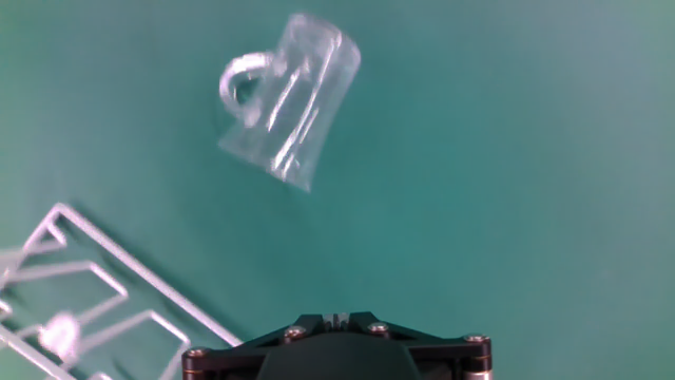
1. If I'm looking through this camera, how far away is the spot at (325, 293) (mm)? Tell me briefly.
476 mm or so.
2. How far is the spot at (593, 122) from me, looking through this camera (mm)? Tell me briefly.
The spot at (593, 122) sits about 481 mm away.
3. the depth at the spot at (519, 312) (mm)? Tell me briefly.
I'd estimate 482 mm.
